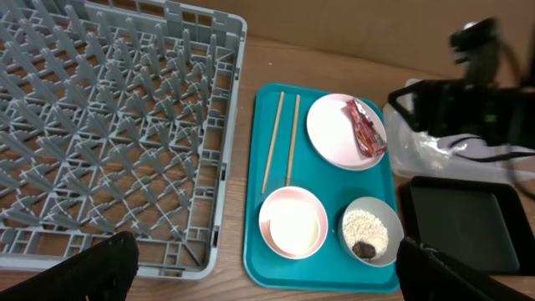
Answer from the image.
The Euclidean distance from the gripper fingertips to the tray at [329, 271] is forty-four centimetres.
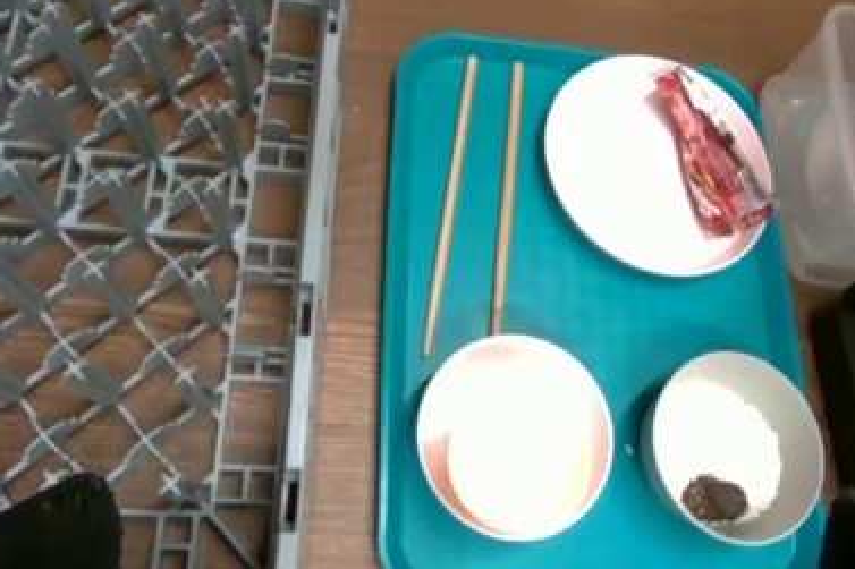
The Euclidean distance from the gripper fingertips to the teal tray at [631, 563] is forty-two centimetres.
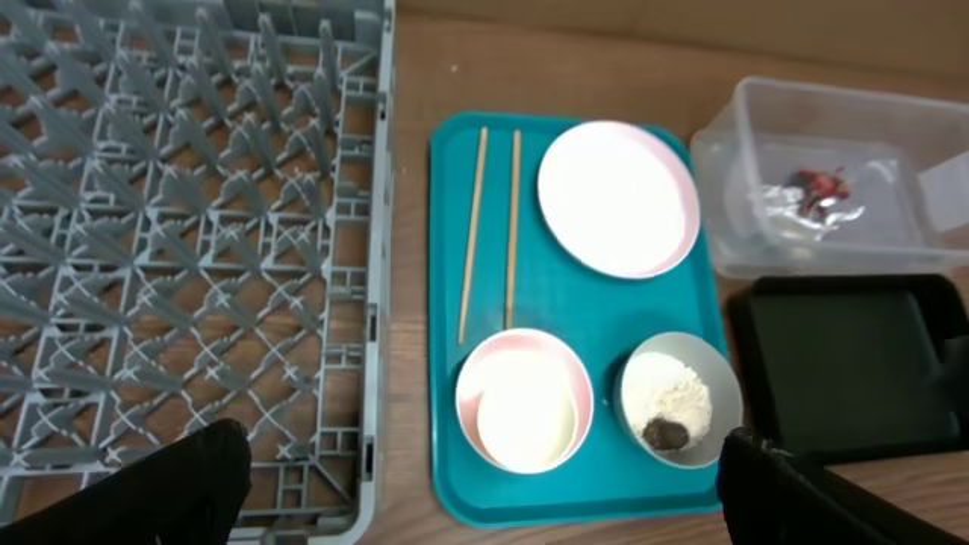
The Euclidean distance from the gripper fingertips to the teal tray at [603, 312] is forty-three centimetres.
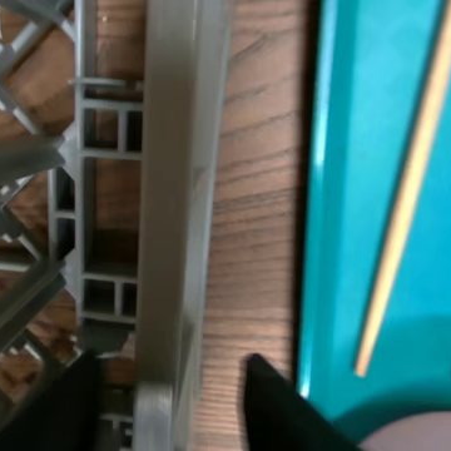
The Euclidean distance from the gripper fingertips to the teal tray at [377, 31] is fourteen centimetres.
